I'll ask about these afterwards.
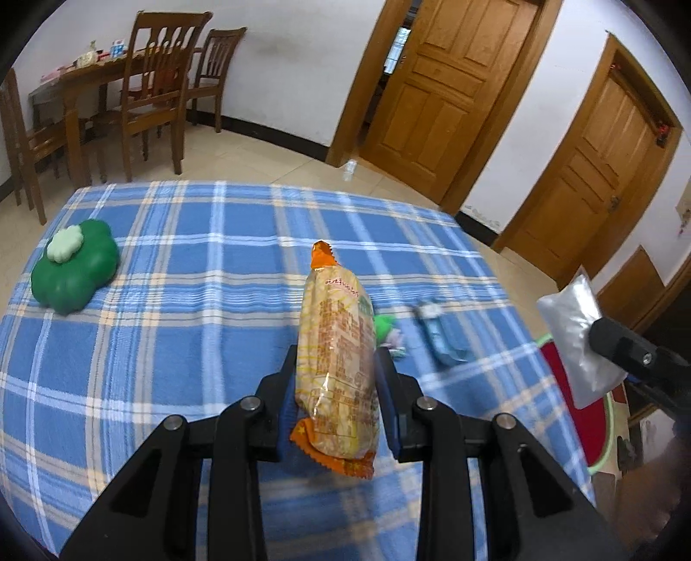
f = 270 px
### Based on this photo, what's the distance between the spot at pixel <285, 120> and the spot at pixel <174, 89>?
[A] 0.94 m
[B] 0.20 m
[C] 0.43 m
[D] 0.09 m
A

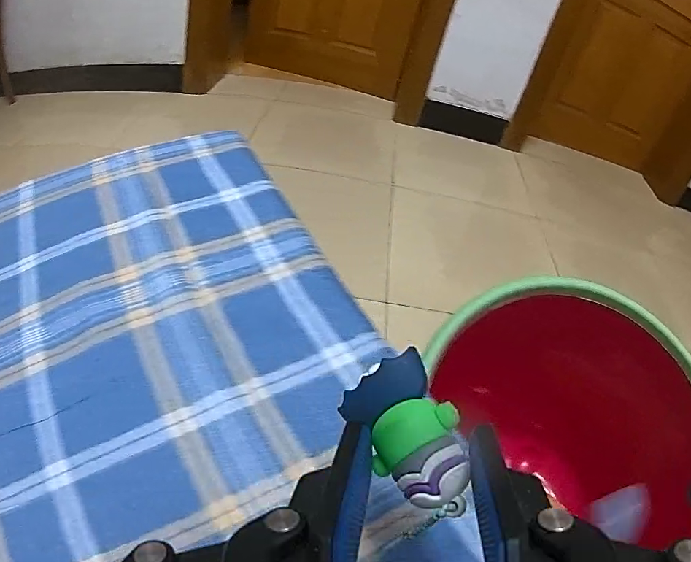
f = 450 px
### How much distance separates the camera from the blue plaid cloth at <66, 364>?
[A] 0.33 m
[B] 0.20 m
B

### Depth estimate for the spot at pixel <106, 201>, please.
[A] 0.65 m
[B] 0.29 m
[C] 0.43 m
B

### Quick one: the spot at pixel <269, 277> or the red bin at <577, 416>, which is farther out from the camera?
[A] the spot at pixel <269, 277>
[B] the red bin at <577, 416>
B

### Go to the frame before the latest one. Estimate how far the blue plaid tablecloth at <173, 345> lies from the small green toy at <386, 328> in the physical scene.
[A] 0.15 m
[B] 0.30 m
A

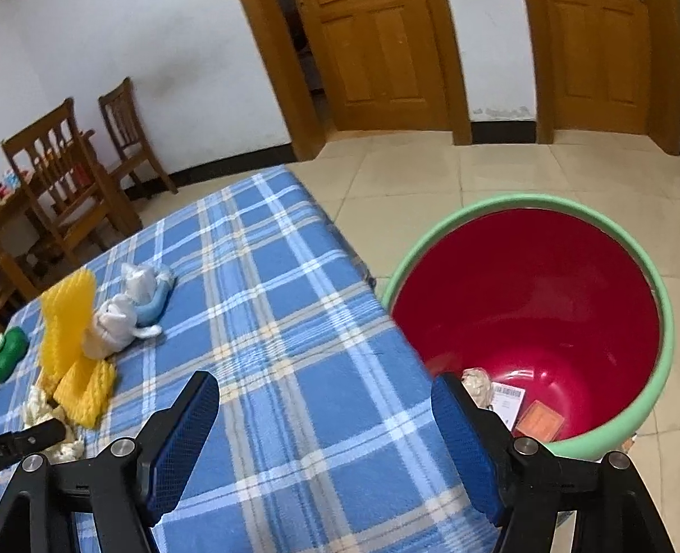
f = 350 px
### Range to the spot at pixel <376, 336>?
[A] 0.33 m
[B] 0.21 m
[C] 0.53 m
B

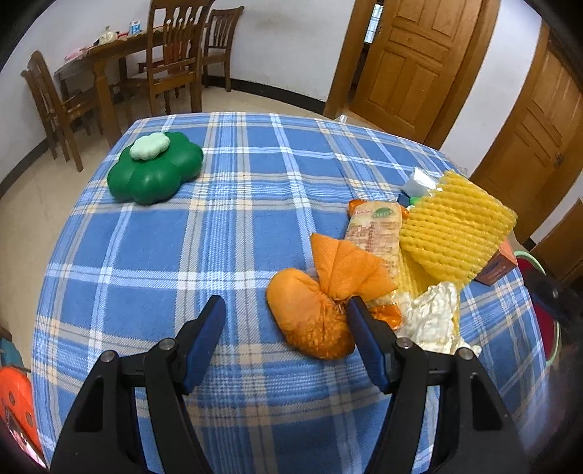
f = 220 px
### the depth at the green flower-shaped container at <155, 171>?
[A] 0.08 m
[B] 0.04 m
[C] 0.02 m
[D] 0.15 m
D

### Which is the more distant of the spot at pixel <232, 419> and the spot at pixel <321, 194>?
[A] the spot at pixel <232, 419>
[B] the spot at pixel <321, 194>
B

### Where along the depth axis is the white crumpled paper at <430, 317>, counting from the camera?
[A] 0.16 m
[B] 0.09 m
B

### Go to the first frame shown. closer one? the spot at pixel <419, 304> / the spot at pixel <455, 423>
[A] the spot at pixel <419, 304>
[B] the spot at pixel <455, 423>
B

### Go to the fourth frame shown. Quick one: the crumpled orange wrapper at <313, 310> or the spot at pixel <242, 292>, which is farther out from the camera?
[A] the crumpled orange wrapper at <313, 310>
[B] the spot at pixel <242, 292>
B

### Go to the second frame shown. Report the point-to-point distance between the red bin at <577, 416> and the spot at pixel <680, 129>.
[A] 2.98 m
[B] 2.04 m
B

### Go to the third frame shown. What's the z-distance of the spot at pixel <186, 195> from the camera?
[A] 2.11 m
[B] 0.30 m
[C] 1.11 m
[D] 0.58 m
A

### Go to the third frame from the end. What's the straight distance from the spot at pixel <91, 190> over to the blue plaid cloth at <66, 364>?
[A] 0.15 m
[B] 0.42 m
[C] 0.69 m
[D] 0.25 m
A

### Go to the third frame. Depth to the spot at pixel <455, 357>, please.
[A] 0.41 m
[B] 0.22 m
A

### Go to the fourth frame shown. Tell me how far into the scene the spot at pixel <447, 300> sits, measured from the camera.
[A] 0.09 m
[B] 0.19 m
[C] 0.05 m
A

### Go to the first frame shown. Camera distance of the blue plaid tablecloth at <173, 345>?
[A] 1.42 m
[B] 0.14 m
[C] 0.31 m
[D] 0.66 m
B

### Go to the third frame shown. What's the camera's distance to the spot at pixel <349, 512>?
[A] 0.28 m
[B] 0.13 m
B

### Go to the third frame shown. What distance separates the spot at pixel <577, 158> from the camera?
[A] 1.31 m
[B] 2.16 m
A

